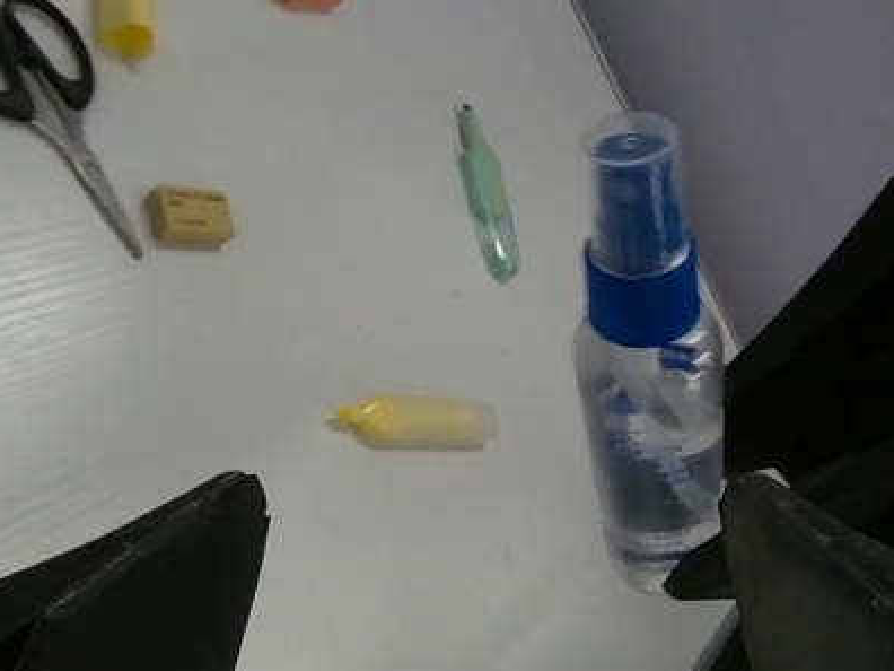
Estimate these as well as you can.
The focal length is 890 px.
From the image, the width of the small tan eraser at pixel [186, 215] is estimated at 1.4 inches.
Relative to the camera, the blue-capped bottle sits at a depth of 6.8 inches.
